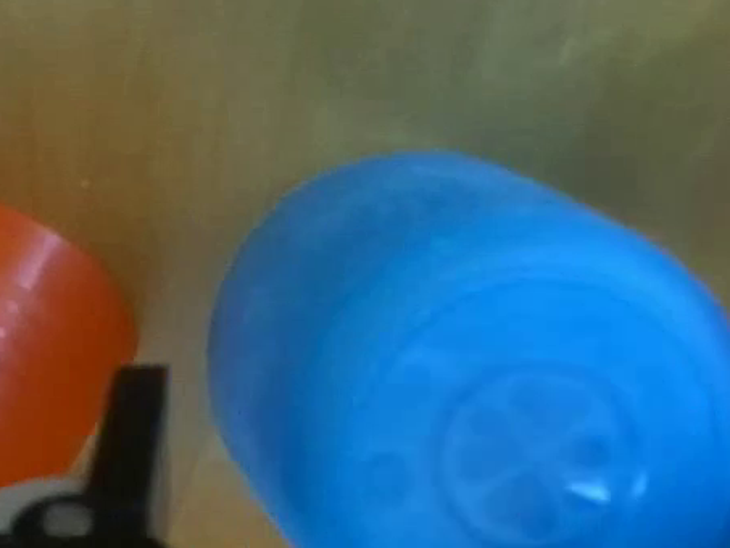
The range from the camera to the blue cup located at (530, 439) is 15 centimeters.
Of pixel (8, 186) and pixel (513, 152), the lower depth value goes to pixel (513, 152).
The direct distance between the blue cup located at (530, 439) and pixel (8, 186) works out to 15 centimeters.
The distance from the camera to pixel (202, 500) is 34 centimeters.
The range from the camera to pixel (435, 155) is 21 centimeters.
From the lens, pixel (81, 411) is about 27 centimeters away.
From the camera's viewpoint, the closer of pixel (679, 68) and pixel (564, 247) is pixel (564, 247).
